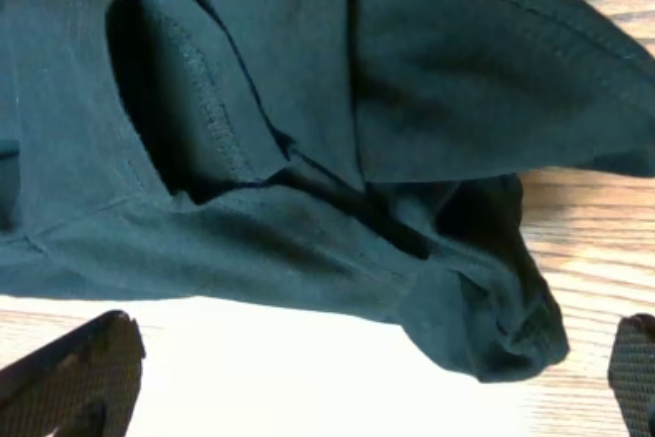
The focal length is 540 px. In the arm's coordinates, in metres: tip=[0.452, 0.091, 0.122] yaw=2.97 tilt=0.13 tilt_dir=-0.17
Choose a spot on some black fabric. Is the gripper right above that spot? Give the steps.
Black fabric: at (223, 103)
Where the gripper would land: (413, 135)
Offset right in the image ≈ -0.065 m
Offset up in the image ≈ 0.008 m
Image right, in the arm's axes = (cos(yaw), sin(yaw)) = (cos(2.97), sin(2.97)) = (-0.985, 0.171)
Image up, in the arm's axes = (-sin(yaw), cos(yaw)) = (-0.171, -0.985)
Move = offset right · image right + offset up · image up = -0.065 · (-0.985, 0.171) + 0.008 · (-0.171, -0.985) = (0.063, -0.019) m
Target = tip + move = (0.452, 0.091) + (0.063, -0.019) = (0.515, 0.072) m
Distance to move = √(0.063² + (-0.019)²) = 0.066 m
Lined up (within 0.02 m)? 0.066 ≥ 0.02, so no
